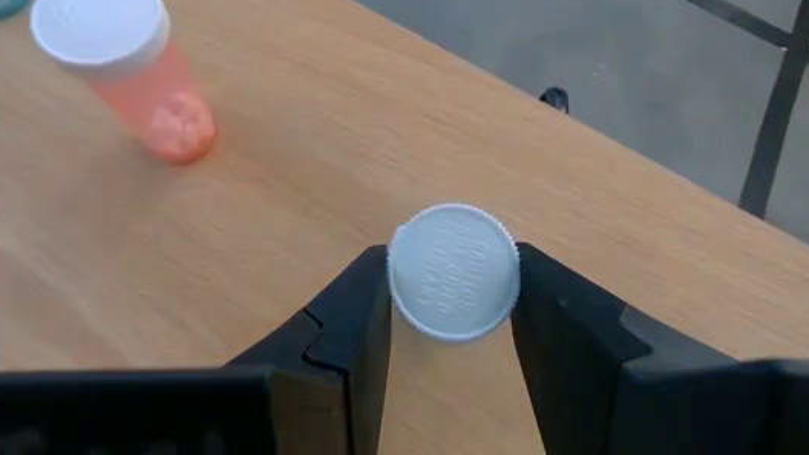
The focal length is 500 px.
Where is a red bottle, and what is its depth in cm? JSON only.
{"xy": [123, 49], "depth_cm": 10.3}
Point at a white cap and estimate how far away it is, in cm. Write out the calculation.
Position in the image: (428, 291)
Endpoints: (453, 204), (453, 340)
Apparent size = 340 - 204 = 136 px
True size: about 2.6 cm
Depth = focal length * true size / apparent size = 500 * 2.6 / 136 = 9.6 cm
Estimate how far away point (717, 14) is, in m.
1.550
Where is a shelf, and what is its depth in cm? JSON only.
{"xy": [215, 256], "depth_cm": 15.0}
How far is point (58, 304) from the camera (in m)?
0.140
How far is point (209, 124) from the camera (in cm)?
16.0
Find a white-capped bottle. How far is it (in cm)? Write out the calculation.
Position in the image: (454, 271)
Endpoints: (453, 204), (453, 340)
Apparent size = 340 - 204 = 136 px
True size: about 2.6 cm
Depth = focal length * true size / apparent size = 500 * 2.6 / 136 = 9.6 cm
